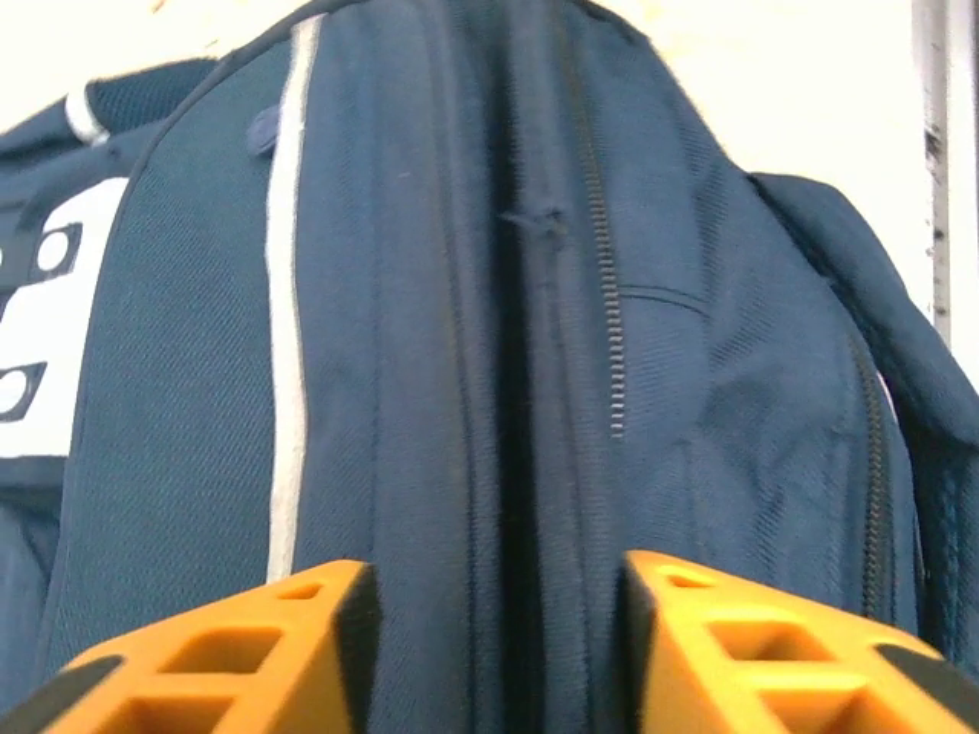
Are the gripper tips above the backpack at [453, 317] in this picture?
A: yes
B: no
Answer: B
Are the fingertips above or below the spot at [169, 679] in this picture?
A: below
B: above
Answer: B
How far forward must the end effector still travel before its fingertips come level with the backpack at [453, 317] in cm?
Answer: 2.3 centimeters
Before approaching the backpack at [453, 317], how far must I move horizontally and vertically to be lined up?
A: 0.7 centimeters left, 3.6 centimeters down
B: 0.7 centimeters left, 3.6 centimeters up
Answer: B
